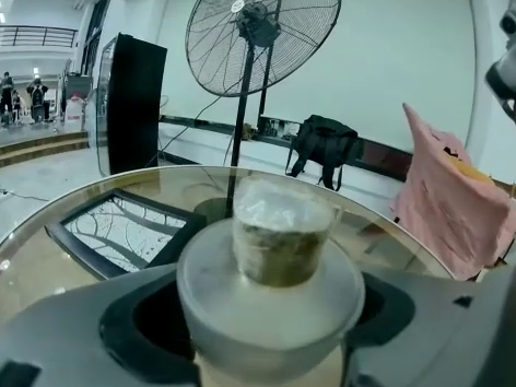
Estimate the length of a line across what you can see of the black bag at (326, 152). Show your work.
Actual span ≈ 45.2 cm
Edges: (291, 141), (349, 160)
Apparent span = √((349 − 291)² + (160 − 141)²) = 61 px
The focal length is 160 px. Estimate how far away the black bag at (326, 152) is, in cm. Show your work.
Distance = focal length × actual span ÷ apparent span = 160 × 45.2 ÷ 61 = 118.6 cm
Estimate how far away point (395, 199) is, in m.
0.76
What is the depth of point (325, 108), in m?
1.23
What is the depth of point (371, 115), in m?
1.10
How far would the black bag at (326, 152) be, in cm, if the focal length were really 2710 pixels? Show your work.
Distance = focal length × actual span ÷ apparent span = 2710 × 45.2 ÷ 61 = 2008.1 cm
